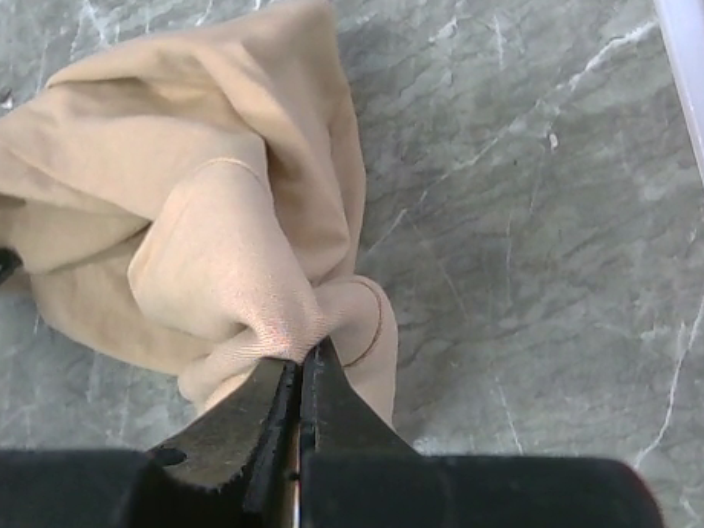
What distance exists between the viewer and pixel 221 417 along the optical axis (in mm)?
90

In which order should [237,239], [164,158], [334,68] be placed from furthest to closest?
1. [334,68]
2. [164,158]
3. [237,239]

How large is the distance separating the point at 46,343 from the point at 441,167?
0.287 metres

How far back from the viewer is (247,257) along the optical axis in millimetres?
152

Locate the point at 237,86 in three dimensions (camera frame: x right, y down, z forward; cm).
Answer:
(-4.4, -6.9, 23.2)

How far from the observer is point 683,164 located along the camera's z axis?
295mm

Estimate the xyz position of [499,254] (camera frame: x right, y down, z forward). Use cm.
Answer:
(7.7, -0.5, 31.8)

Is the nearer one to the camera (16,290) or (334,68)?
(334,68)

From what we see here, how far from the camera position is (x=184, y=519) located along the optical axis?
4.3 cm

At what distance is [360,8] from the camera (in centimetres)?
34.2

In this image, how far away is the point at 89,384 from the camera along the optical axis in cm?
38.9

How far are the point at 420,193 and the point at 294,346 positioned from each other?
0.213 meters

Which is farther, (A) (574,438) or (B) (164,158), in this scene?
(A) (574,438)

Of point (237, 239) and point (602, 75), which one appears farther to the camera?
point (602, 75)

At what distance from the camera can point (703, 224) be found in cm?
29.2

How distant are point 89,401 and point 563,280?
0.304 metres

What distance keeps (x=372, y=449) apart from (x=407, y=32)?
0.299m

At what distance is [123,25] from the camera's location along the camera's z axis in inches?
15.27

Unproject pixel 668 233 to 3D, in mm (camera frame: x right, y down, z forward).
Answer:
(152, -15, 296)

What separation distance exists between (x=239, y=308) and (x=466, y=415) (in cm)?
20.8

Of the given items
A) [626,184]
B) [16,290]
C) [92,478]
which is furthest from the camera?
[16,290]

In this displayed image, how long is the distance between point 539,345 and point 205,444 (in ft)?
0.852

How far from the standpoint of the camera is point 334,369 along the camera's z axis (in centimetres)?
11.5
